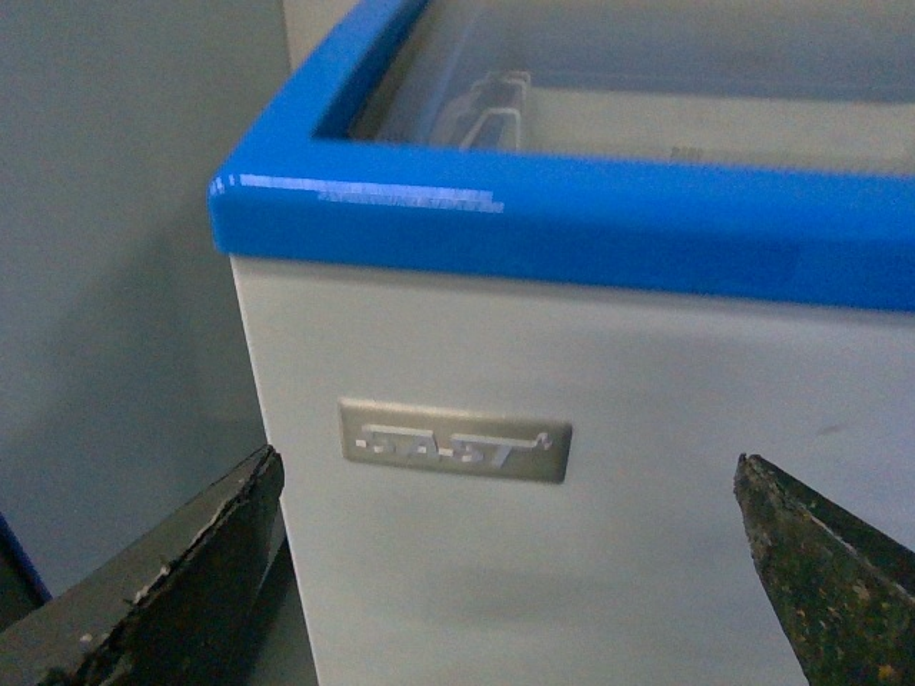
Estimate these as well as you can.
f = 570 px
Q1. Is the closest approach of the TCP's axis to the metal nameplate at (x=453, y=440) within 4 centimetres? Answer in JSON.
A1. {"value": false}

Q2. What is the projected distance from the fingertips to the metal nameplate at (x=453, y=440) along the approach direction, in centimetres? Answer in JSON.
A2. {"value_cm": 7.7}

